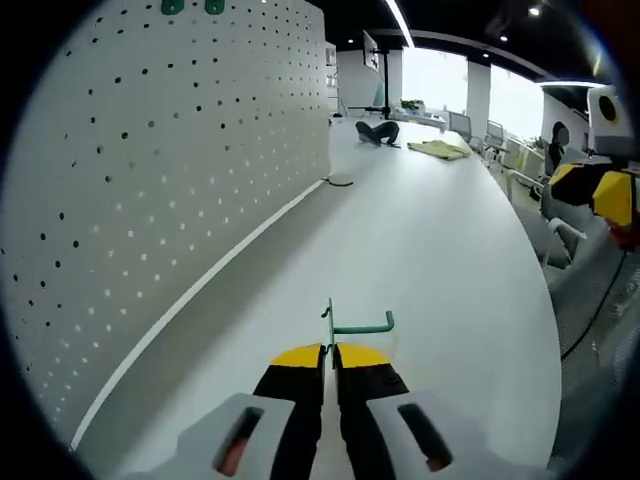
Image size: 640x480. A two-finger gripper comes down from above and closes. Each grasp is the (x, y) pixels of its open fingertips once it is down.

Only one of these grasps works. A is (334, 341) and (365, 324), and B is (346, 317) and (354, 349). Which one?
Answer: B

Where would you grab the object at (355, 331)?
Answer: [[349, 322], [351, 343]]

